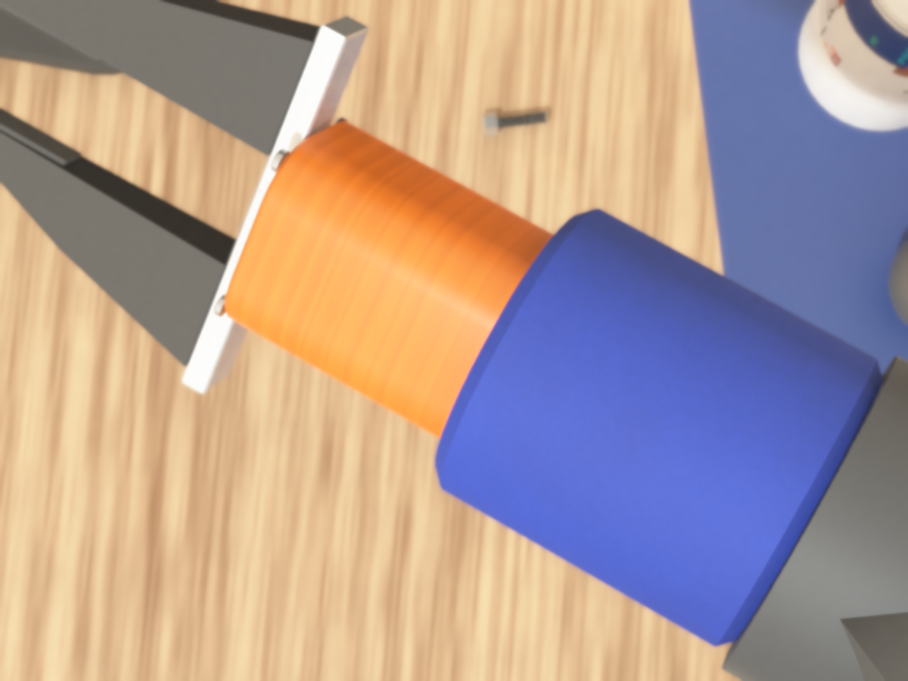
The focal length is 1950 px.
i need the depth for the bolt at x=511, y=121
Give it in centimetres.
71.4 cm

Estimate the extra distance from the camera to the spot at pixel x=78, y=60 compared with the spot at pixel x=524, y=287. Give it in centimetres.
35.0 cm

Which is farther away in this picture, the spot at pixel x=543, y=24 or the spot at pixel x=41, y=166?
the spot at pixel x=543, y=24

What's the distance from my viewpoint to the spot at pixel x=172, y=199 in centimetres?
71.5 cm

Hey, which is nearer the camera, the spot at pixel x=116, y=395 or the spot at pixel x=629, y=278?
the spot at pixel x=629, y=278

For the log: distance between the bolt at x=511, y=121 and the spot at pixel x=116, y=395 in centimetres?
17.5 cm

